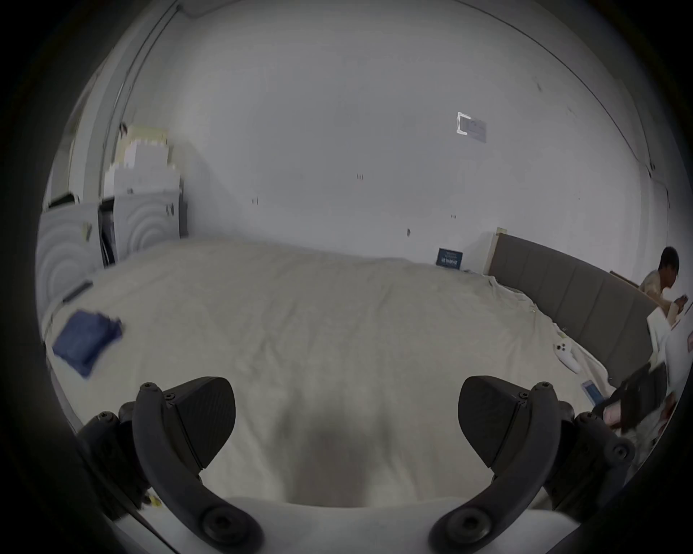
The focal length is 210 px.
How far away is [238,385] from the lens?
0.272 metres

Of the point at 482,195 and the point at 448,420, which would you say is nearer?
the point at 448,420

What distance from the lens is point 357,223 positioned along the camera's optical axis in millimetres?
1185

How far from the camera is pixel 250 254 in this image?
0.896 meters

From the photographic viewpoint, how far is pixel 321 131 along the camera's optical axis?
39.55 inches

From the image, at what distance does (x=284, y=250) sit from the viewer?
1047 millimetres

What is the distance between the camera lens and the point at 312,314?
1.661 feet

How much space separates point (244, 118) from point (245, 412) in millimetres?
1547

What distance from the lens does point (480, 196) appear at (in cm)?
106.3

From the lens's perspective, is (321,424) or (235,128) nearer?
(321,424)

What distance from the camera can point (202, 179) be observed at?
1117mm

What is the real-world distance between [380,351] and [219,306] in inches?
16.03

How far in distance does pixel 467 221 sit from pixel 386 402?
122.9 centimetres

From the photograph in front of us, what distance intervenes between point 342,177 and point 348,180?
0.039 metres

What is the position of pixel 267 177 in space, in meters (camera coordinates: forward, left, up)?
(1.114, 0.495, 0.620)

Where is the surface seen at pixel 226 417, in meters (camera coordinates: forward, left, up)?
(0.067, 0.054, -0.062)

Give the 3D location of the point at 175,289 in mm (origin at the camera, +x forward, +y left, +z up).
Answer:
(480, 521, -37)

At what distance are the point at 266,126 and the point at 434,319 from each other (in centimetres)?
139.0

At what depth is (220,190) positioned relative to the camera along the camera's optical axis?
114.4 cm

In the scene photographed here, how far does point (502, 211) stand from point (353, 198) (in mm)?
1016

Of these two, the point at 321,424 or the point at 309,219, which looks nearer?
the point at 321,424

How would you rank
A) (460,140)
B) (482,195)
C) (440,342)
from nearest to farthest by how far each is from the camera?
(440,342) < (460,140) < (482,195)

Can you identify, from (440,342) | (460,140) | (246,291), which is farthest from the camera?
(460,140)
